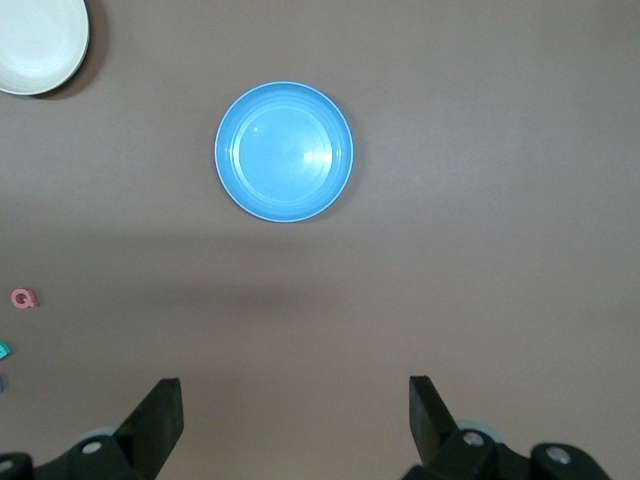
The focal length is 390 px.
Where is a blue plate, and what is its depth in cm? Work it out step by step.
Location: (283, 140)
Opposite edges: (284, 82), (284, 221)
Apparent size = 221 - 82 = 139 px
Physical size ~ 19.6 cm
Distance from the camera = focal length * physical size / apparent size = 390 * 19.6 / 139 = 55.0 cm
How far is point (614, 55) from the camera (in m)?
0.537
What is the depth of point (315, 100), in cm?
55.0
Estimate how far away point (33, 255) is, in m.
0.611
